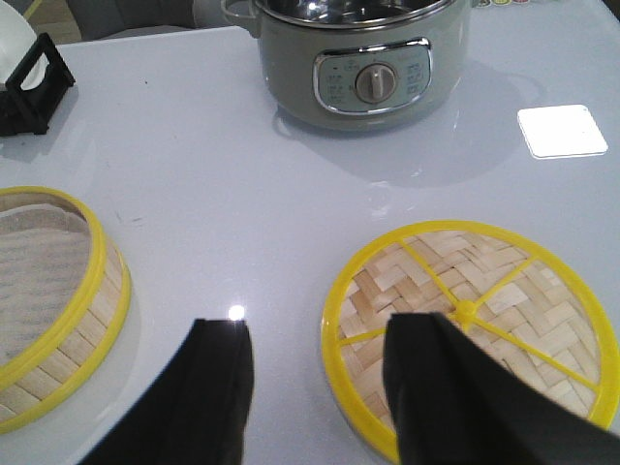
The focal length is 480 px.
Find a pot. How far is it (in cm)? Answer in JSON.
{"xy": [352, 65], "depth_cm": 46.8}
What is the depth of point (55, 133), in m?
0.634
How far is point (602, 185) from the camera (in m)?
0.477
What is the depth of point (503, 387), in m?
0.078
